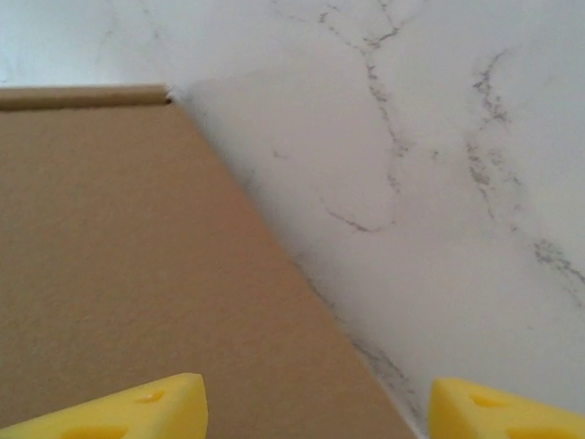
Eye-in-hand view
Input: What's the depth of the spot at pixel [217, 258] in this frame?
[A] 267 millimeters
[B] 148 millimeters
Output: [B] 148 millimeters
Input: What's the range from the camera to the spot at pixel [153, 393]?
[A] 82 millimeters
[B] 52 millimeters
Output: [A] 82 millimeters
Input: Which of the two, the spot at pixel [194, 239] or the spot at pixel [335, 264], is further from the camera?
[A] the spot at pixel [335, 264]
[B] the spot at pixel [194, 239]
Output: [A] the spot at pixel [335, 264]
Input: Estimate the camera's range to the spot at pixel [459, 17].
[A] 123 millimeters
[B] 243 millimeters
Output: [A] 123 millimeters
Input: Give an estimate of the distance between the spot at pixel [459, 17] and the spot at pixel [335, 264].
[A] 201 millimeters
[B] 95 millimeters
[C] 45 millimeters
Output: [B] 95 millimeters
